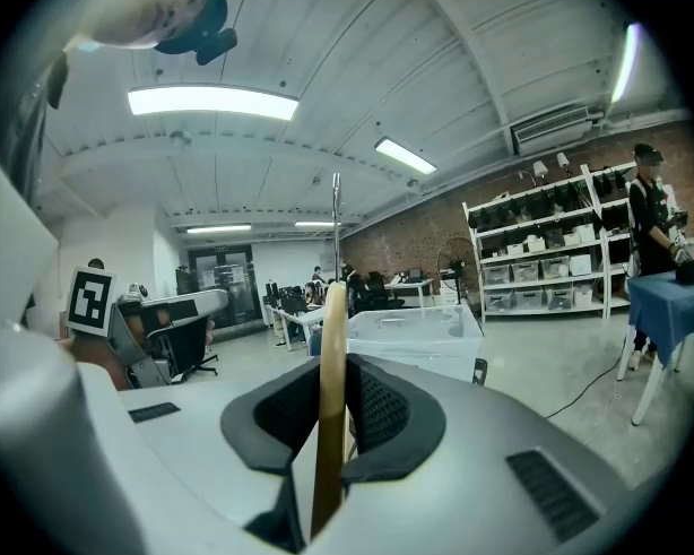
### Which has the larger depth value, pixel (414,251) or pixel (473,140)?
pixel (414,251)

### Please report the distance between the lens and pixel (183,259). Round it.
3.3m

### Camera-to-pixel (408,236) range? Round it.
4.0m

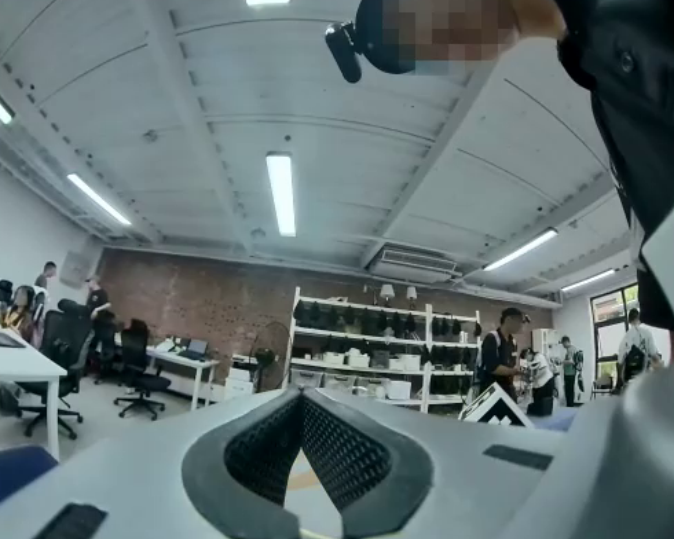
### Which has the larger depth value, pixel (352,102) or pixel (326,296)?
pixel (326,296)

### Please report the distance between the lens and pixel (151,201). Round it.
2.3m

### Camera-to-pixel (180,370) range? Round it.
2.5m

